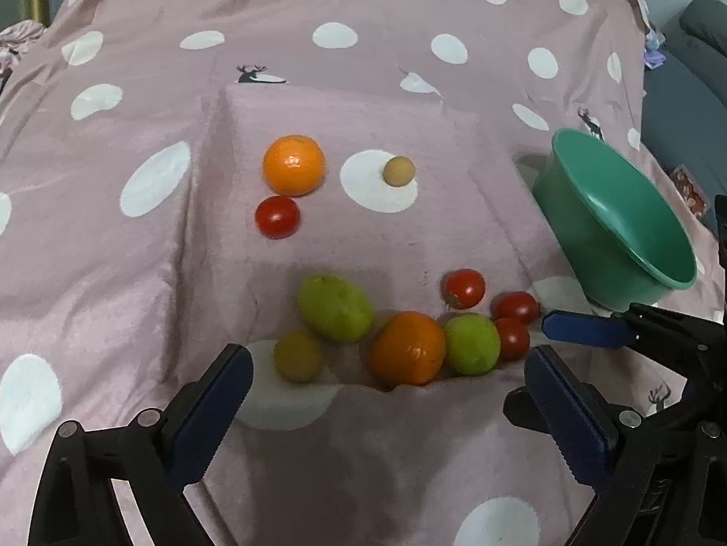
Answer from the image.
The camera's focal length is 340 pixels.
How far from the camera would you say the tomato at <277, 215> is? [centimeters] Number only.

21

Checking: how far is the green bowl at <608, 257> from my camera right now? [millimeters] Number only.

220

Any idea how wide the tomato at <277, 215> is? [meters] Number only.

0.03

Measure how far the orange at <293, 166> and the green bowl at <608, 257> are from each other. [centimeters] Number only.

25

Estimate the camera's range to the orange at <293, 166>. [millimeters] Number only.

225

